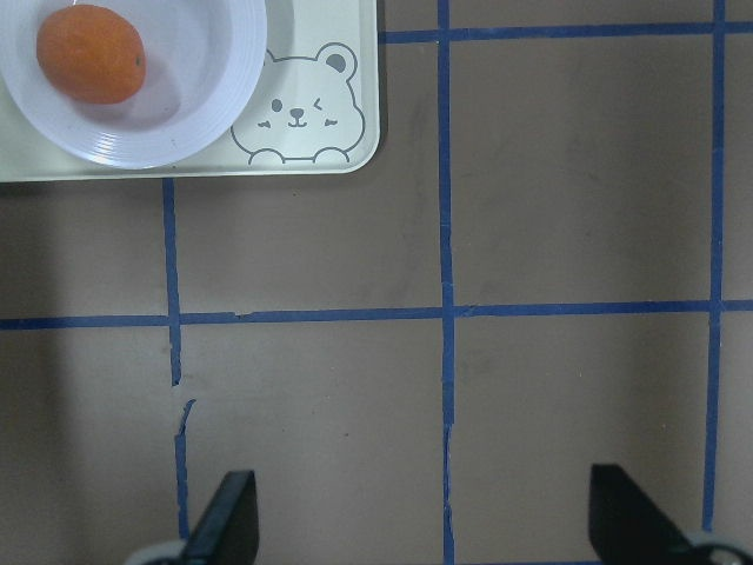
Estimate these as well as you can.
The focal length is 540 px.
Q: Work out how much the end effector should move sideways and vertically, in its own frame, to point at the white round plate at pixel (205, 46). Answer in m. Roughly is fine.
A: Left by 0.16 metres, up by 0.23 metres.
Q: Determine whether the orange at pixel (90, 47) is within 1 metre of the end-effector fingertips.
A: Yes.
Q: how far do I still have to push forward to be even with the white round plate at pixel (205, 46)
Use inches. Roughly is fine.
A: Around 13 inches.
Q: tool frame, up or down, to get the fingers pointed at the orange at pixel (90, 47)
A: Up.
